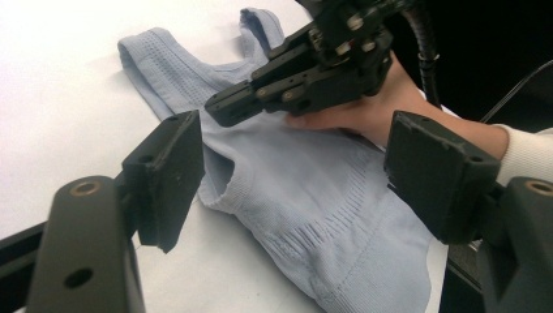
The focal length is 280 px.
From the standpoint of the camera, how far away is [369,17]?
17.0 centimetres

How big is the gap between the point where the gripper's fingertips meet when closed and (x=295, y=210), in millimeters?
109

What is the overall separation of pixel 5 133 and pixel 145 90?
0.333ft

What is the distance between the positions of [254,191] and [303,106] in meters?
0.073

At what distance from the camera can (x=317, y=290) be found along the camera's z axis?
0.625ft

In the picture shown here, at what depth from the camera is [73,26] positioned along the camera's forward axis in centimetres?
27.1

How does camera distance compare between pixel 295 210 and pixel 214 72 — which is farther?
pixel 214 72

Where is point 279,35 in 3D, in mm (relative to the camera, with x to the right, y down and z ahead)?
(4, -142, 332)

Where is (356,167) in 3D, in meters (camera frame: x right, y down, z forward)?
(0.076, 0.010, 0.268)

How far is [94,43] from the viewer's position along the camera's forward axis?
0.268 metres

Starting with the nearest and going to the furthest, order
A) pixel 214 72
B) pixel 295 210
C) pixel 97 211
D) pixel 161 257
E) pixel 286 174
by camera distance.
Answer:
pixel 97 211
pixel 161 257
pixel 295 210
pixel 286 174
pixel 214 72

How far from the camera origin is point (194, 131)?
0.331ft

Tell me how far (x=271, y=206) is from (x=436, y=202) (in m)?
0.125

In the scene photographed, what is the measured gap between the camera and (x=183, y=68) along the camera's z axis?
0.261 metres

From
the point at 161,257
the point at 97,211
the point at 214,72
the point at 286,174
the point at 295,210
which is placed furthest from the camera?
the point at 214,72

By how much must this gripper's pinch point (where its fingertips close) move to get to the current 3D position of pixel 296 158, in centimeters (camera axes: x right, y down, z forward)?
(1.4, 0.6, 14.7)

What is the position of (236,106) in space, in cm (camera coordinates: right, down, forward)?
(-3.2, -4.0, 22.6)

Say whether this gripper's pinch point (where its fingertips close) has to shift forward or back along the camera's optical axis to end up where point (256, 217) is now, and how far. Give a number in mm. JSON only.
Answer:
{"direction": "forward", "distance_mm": 87}

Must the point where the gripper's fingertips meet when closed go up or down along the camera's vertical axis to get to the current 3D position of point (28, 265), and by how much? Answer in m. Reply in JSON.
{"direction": "down", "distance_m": 0.028}

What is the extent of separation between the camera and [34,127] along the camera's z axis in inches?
7.77

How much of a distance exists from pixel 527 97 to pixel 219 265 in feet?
3.449

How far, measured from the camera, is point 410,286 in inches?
8.97

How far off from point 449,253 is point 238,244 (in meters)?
0.218

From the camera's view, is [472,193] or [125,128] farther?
[125,128]

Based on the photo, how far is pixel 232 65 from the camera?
32.4 centimetres

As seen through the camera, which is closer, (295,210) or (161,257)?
(161,257)

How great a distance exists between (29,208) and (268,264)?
0.152m
